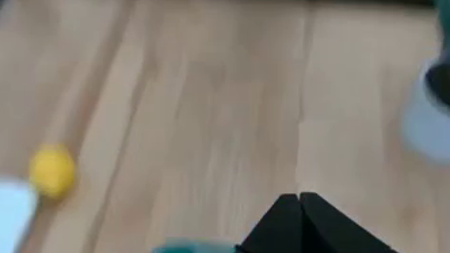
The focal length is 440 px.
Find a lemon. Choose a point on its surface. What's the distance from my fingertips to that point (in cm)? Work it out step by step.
Where the fingertips would meet: at (296, 210), depth ≈ 10.9 cm
Lemon: at (52, 163), depth ≈ 42.2 cm
Forward = object depth - fingertip depth = 42.2 - 10.9 = 31.3 cm
Right of the fingertips ≈ -20.5 cm
Down from the fingertips ≈ 0.8 cm
Distance = √(forward² + right² + down²) = √(31.3² + (-20.5)² + 0.8²) = 37.4 cm
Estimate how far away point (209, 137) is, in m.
0.486
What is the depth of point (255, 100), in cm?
51.5
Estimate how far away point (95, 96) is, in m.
0.514
